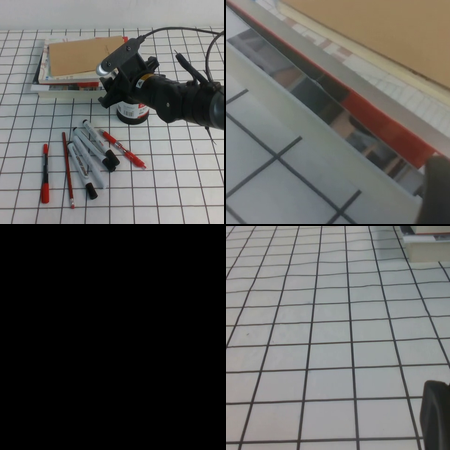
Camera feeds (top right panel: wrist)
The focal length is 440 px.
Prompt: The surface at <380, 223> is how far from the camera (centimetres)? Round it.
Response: Close to 24 centimetres.

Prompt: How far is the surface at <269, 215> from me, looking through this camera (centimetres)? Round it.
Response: It's roughly 23 centimetres from the lens.

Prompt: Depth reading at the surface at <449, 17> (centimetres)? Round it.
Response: The camera is 26 centimetres from the surface at <449, 17>.

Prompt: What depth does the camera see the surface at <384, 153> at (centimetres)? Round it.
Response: The depth is 22 centimetres.

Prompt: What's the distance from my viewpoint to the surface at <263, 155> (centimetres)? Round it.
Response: It's about 25 centimetres away.

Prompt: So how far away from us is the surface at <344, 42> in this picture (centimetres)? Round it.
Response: 24 centimetres, roughly.

